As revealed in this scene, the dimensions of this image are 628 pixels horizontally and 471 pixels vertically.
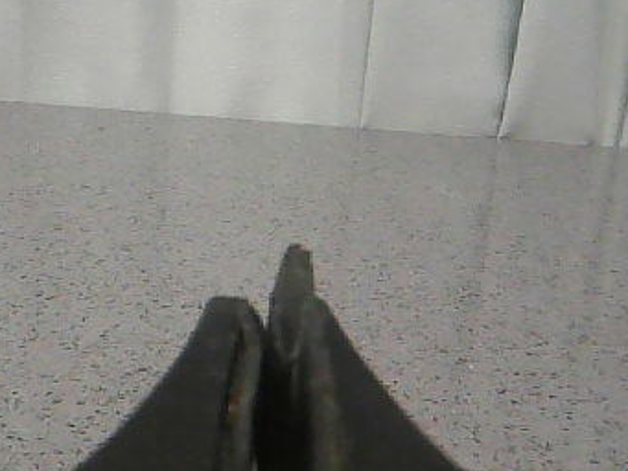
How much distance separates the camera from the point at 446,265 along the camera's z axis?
18.93 inches

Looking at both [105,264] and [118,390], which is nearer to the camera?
[118,390]

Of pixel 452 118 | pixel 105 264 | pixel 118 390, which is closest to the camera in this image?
pixel 118 390

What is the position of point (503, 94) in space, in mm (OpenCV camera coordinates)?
(157, -117, 749)

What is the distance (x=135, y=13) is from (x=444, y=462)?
67.6cm

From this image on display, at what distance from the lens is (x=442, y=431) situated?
33.0cm

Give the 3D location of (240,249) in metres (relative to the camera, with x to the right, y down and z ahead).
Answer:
(-0.039, 0.007, 0.477)

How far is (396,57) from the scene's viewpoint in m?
0.73

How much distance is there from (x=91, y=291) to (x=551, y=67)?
47.1cm

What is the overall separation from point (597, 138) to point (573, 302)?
359mm

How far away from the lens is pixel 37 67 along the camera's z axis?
28.50 inches

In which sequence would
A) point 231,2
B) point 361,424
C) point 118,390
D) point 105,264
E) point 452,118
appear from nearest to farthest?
point 361,424
point 118,390
point 105,264
point 231,2
point 452,118

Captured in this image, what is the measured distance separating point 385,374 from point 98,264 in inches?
6.29

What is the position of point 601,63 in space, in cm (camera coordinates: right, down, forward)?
(23.5, -14.1, 74.3)

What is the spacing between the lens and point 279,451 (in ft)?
0.36

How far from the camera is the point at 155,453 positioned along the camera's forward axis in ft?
0.26

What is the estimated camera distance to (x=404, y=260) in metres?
0.48

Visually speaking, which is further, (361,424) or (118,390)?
(118,390)

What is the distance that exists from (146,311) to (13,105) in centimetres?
40.0

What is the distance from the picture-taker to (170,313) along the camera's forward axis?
397mm

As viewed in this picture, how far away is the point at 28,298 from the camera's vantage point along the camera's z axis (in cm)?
39.8

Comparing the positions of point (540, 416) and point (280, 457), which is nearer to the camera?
point (280, 457)

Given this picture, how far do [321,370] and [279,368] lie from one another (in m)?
0.02
